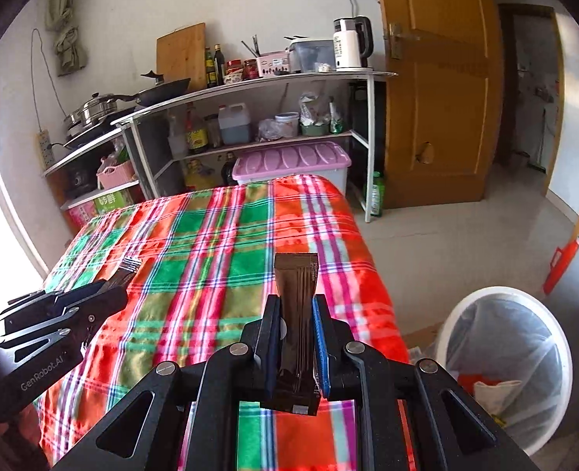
i need the depth for the wooden door near [439, 98]
Answer in cm. -> 86.1
i need the depth for the spot at pixel [407, 129]
Answer in cm. -> 97.2
i need the depth for the table stand metal shelves near [256, 83]
Answer in cm. -> 77.0
i need the depth for the purple-lidded box near [291, 159]
Answer in cm. -> 108.4
i need the depth for the spot at pixel [208, 128]
Answer in cm. -> 112.1
i need the depth for the spot at pixel [231, 366]
Answer in cm. -> 6.8
Looking at this photo, what's the depth of the spot at pixel [331, 254] in cm? -> 27.2
Camera-to-spot at pixel [146, 299] range in cm? -> 24.6
